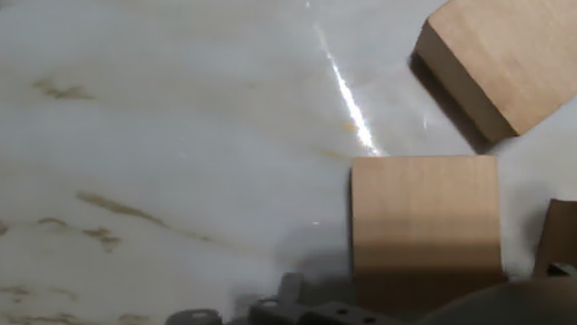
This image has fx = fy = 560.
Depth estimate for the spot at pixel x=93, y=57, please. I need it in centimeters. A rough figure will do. approx. 30cm
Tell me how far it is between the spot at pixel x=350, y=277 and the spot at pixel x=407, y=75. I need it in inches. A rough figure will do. approx. 4in
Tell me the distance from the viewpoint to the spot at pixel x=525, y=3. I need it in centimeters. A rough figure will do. approx. 22cm
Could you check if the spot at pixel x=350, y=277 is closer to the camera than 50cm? yep
